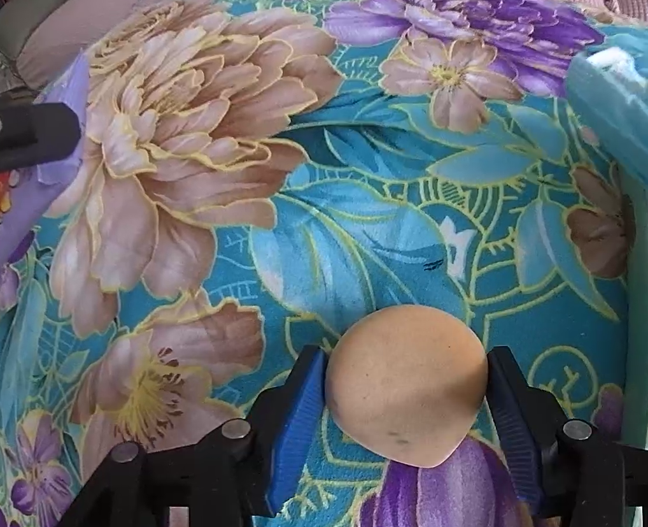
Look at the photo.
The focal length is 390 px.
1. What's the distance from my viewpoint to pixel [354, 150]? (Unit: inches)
approximately 7.3 inches
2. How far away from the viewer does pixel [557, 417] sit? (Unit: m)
approximately 0.072 meters
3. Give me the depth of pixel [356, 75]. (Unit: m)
approximately 0.216 meters
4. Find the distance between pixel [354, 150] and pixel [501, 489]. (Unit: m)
approximately 0.159 meters
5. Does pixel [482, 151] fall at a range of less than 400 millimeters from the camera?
yes
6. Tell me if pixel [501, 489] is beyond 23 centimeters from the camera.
no
